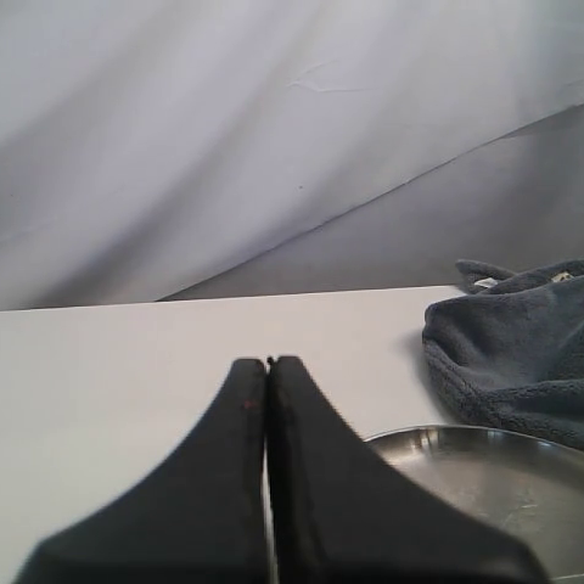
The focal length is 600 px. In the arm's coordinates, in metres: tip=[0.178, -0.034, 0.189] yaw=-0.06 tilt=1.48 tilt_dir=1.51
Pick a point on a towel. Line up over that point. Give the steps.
Towel: at (522, 352)
Spot straight below the gripper: below the image
Offset right in the image ≈ 0.181 m
Offset up in the image ≈ 0.262 m
Image right, in the arm's axes = (cos(yaw), sin(yaw)) = (cos(-0.06), sin(-0.06)) = (0.998, -0.060)
Image up, in the arm's axes = (-sin(yaw), cos(yaw)) = (0.060, 0.998)
Move = offset right × image right + offset up × image up = 0.181 × (0.998, -0.060) + 0.262 × (0.060, 0.998) = (0.196, 0.251) m
New position = tip + move = (0.178, -0.034) + (0.196, 0.251) = (0.374, 0.217) m
Length of the move = √(0.196² + 0.251²) = 0.318 m
Lined up already (within 0.02 m)? 0.318 ≥ 0.02, so no
